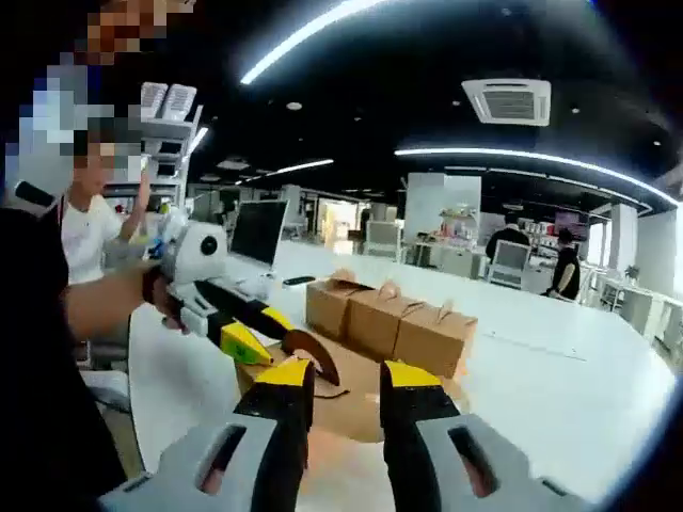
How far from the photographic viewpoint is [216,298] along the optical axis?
232 millimetres

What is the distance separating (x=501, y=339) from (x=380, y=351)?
292 mm

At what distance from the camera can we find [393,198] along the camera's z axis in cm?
546.4

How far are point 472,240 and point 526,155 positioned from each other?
1805 millimetres

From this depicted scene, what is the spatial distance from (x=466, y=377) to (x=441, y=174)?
5.084 m

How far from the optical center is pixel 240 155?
453.6cm

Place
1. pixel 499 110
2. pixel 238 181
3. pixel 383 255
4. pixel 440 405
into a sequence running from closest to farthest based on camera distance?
pixel 440 405
pixel 499 110
pixel 383 255
pixel 238 181

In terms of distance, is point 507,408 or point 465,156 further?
point 465,156

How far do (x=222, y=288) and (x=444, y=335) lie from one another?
276 mm

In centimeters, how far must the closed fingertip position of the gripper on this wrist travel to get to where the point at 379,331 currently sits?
21.2

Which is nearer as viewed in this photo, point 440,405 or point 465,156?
point 440,405

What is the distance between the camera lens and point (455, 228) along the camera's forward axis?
352.8 cm

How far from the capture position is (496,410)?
7.59 inches

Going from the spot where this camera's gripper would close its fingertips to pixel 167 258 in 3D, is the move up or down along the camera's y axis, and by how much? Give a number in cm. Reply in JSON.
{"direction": "up", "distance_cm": 5.4}

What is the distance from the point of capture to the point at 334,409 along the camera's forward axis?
5.29 inches

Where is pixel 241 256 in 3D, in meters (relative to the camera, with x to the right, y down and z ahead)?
(-0.412, -0.004, 0.823)

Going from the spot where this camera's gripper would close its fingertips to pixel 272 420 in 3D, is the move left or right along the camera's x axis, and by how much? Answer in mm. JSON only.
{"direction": "left", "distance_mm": 34}

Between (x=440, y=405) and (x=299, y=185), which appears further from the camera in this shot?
(x=299, y=185)

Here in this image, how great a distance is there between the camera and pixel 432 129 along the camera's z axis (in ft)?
9.428

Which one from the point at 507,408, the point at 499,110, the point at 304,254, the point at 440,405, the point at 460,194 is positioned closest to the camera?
the point at 440,405

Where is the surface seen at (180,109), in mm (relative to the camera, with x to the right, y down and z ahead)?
(-1596, -1432, 1363)

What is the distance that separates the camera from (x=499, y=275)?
7.107 feet

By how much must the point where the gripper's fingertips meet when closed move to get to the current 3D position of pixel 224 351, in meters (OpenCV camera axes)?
(-0.120, 0.029, 0.041)

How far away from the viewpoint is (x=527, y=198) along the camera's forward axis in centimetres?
426.9

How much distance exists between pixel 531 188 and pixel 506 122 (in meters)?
3.307

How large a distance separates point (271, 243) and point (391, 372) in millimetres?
689

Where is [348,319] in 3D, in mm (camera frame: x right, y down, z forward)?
(4, 105, 370)
